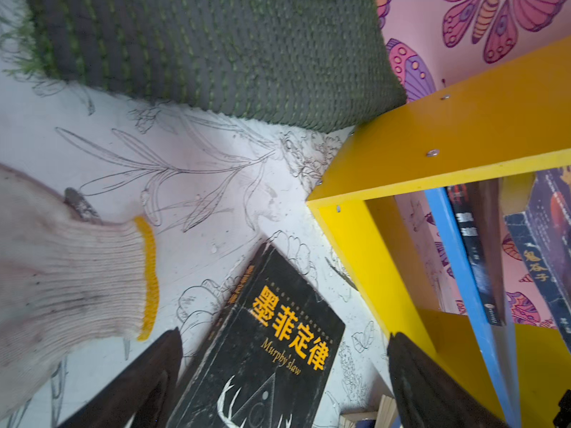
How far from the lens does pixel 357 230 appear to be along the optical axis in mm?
363

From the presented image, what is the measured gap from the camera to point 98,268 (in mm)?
147

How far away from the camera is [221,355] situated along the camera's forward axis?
19.3cm

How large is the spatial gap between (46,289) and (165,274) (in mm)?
65

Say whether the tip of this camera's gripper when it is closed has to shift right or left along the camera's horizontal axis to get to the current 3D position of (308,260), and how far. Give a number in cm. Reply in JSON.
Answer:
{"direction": "right", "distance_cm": 2.9}

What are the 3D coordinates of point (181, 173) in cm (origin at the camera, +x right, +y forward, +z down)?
(-8.6, 19.9, -3.2)

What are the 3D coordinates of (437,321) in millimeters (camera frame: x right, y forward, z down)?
(365, 583, 242)

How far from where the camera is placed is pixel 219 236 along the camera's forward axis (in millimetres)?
217

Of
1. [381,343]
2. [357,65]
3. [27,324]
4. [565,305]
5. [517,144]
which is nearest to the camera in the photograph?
[27,324]

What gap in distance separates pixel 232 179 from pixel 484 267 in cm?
27.5

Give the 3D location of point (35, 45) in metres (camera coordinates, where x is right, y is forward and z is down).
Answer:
(-0.128, 0.120, -0.081)

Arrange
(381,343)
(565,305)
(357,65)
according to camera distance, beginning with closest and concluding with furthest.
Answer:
(565,305), (357,65), (381,343)

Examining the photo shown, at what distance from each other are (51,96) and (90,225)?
7.9cm

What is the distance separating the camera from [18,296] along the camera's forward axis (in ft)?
0.407

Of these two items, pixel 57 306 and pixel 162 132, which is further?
pixel 162 132

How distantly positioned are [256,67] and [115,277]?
0.189 m

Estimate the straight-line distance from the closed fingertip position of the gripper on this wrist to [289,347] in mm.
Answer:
162

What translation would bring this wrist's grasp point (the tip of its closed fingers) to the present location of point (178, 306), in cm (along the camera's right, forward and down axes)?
(-8.2, 9.3, 1.8)

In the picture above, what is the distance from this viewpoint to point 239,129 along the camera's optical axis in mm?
244

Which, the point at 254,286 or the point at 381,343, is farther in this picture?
the point at 381,343

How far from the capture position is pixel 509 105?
0.215m

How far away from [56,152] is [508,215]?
0.306 metres

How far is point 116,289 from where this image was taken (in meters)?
0.153

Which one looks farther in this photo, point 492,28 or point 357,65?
point 492,28

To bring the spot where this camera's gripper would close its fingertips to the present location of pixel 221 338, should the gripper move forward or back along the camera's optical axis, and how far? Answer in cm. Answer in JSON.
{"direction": "forward", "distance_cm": 9.9}

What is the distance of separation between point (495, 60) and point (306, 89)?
41.6 centimetres

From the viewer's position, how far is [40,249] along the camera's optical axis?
131 millimetres
